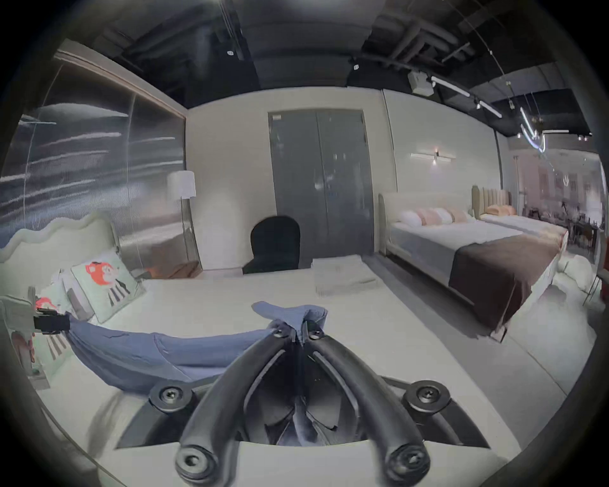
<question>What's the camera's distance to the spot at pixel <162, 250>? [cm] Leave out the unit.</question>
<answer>171.6</answer>
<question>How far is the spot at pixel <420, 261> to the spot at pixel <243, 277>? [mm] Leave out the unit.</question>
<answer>1716</answer>
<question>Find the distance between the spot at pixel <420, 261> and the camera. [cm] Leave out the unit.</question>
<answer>165.6</answer>
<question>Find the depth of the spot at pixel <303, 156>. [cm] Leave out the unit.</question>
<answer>233.2</answer>
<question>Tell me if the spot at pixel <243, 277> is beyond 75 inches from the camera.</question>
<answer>No.</answer>
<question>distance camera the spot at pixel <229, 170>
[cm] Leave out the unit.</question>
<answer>228.6</answer>
